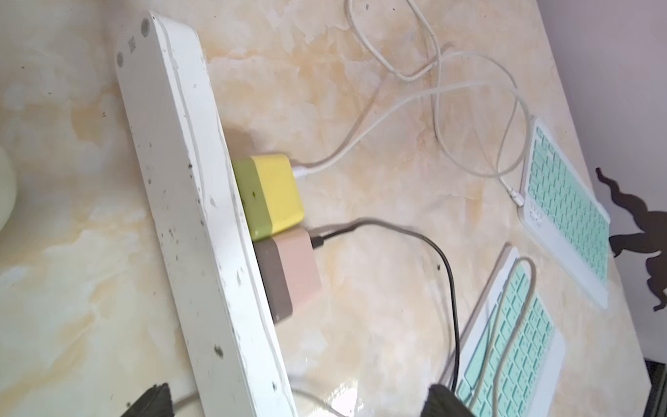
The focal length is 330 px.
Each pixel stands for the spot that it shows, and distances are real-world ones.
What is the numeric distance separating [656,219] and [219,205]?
749 mm

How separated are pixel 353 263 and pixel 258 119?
117mm

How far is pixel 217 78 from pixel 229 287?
124mm

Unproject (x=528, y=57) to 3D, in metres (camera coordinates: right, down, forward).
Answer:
(0.265, -0.195, 0.504)

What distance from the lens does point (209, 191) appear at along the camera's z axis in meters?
0.140

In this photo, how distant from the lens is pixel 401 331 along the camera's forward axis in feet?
0.874

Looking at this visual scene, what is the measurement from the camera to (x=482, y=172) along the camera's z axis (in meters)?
0.382

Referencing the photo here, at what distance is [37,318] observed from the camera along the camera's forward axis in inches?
4.91

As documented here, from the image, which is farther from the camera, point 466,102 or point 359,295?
point 466,102

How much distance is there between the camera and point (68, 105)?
0.473ft

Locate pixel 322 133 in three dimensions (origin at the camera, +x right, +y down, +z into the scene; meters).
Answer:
(-0.010, -0.052, 0.245)

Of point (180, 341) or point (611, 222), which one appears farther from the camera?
point (611, 222)

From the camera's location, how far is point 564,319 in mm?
448

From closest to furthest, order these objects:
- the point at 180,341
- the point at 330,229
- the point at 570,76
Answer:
the point at 180,341, the point at 330,229, the point at 570,76

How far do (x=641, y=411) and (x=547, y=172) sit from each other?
415 mm

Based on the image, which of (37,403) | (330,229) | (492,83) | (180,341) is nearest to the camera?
(37,403)

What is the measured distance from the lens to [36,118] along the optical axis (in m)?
0.135

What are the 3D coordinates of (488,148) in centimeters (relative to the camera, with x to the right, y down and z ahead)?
(17.1, -6.2, 39.8)

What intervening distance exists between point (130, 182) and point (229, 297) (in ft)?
0.258

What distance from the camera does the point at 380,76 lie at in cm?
29.6

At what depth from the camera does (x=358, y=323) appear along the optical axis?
240mm

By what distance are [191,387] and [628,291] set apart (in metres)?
0.795

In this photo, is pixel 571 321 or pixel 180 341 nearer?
pixel 180 341
